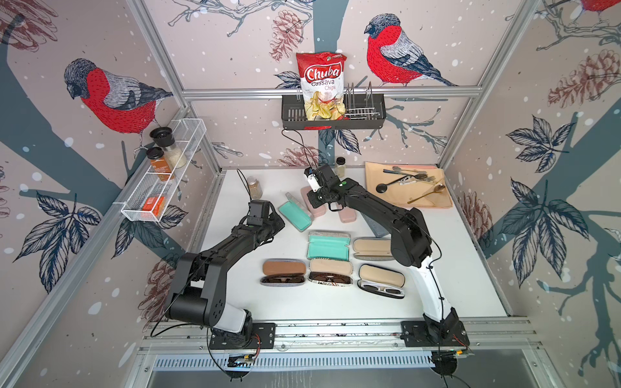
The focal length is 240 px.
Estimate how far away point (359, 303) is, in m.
0.81
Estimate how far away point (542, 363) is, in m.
0.71
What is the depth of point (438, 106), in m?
1.05
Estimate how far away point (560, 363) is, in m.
0.70
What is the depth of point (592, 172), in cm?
58.8
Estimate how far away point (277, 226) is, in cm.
84.6
